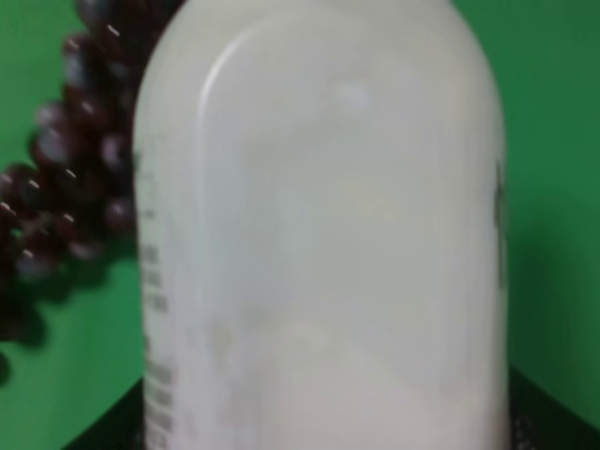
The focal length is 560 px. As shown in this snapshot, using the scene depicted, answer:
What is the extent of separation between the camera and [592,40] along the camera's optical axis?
286mm

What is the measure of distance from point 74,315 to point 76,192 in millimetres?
69

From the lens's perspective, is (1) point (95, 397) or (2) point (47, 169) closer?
(1) point (95, 397)

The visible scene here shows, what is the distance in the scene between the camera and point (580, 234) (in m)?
0.28

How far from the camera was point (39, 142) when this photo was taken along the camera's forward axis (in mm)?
237

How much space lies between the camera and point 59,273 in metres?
0.28

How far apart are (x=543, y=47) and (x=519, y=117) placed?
38 mm

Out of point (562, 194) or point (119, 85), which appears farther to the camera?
point (562, 194)

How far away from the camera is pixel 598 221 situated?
27.8 centimetres

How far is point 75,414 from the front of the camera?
92 millimetres

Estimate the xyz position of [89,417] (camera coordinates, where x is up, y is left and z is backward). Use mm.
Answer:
(-32, 36, -97)

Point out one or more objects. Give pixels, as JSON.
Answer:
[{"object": "bottle", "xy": [320, 233]}]

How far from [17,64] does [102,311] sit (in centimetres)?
13.2

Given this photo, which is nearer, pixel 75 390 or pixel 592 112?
pixel 75 390

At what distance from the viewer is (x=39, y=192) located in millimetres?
248

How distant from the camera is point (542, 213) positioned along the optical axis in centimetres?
27.8

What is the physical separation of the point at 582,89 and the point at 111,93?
8.84 inches

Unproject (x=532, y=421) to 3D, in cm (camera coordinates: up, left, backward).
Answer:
(-3.9, -4.7, -11.4)
